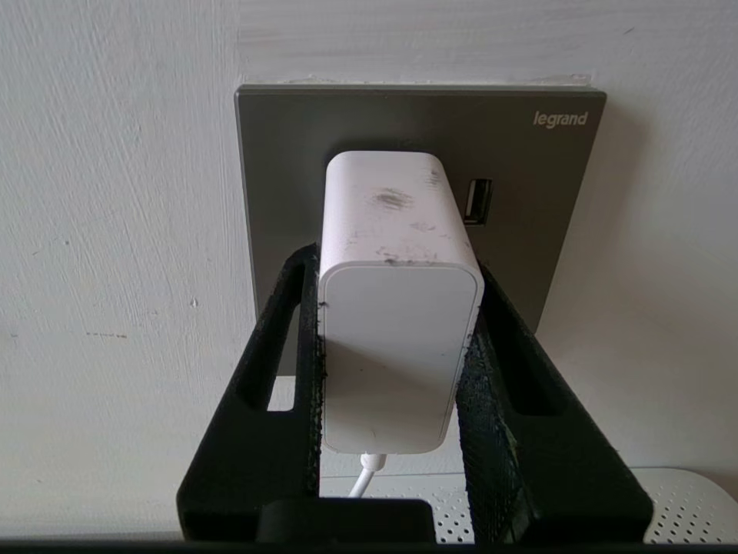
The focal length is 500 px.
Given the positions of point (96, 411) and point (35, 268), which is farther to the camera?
point (96, 411)

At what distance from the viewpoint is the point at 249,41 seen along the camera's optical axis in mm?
115

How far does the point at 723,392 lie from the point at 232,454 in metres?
0.194

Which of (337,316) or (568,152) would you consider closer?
(337,316)

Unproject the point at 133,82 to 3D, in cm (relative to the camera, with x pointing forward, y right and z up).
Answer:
(11.7, -5.7, 4.7)

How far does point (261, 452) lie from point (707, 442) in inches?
8.15

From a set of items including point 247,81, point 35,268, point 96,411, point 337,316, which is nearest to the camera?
point 337,316

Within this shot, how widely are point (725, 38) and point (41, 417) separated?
237 mm

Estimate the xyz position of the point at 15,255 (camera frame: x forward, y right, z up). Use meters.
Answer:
(0.140, -0.103, 0.006)

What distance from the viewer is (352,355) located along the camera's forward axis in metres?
0.104

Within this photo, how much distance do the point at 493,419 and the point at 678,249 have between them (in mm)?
107

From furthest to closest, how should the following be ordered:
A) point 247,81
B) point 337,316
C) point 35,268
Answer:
1. point 35,268
2. point 247,81
3. point 337,316

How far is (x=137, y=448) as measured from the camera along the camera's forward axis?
0.616 ft

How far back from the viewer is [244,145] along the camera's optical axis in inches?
4.74

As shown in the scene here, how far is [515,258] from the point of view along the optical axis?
14.5cm

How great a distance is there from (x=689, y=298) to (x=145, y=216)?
16.9 cm

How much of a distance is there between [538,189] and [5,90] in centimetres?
13.5

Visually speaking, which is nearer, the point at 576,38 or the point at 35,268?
the point at 576,38

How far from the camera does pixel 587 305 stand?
0.537 feet

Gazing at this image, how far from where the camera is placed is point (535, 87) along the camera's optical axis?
0.125m

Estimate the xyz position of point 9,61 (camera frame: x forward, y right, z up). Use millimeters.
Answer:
(113, -85, 51)

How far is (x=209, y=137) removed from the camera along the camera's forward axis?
0.126 metres

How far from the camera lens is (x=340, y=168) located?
0.118 metres
